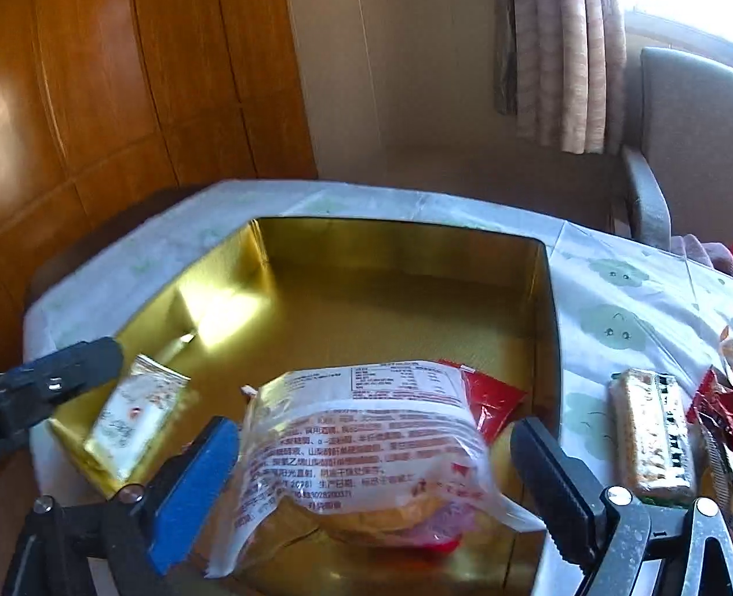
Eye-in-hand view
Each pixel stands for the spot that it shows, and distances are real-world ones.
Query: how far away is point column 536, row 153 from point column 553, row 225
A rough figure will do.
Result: Best guess: 37 in.
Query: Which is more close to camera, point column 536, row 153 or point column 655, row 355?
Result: Point column 655, row 355, it seems.
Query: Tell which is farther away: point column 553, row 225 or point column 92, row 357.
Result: Point column 553, row 225 is more distant.
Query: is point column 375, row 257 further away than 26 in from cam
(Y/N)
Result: N
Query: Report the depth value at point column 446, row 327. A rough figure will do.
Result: I'd say 10 in.
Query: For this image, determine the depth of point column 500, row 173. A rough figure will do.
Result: Close to 49 in.
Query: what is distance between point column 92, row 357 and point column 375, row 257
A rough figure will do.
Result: They're about 10 in apart.
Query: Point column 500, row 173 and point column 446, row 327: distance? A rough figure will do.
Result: I'd say 47 in.
